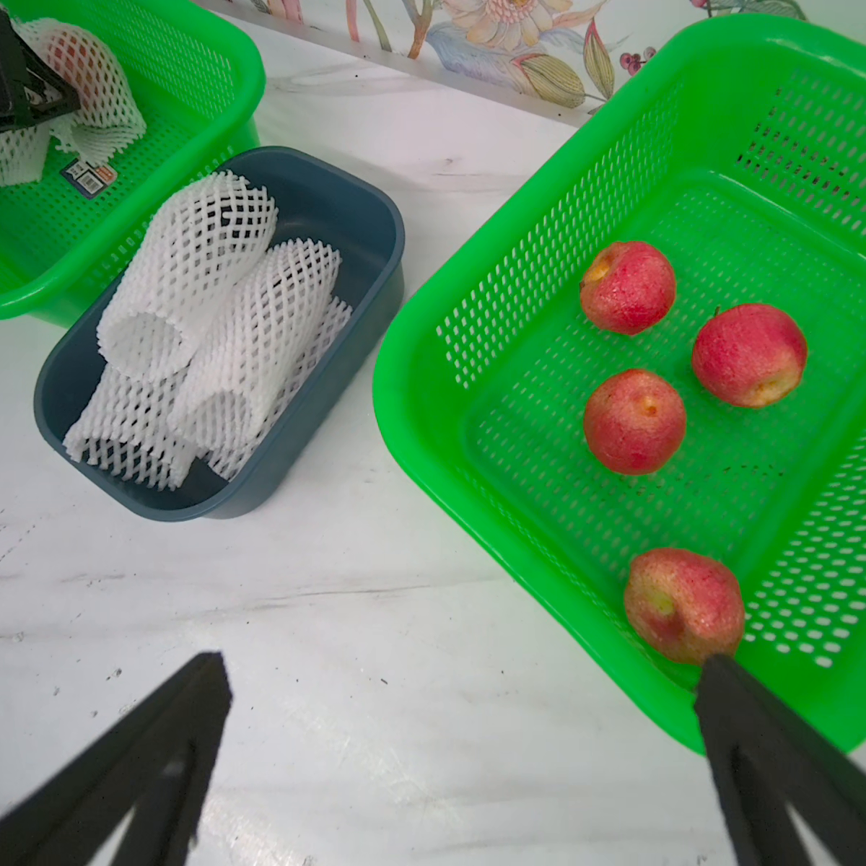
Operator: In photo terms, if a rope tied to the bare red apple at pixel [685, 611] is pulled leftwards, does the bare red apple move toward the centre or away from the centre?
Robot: toward the centre
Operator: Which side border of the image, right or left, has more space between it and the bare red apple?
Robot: left
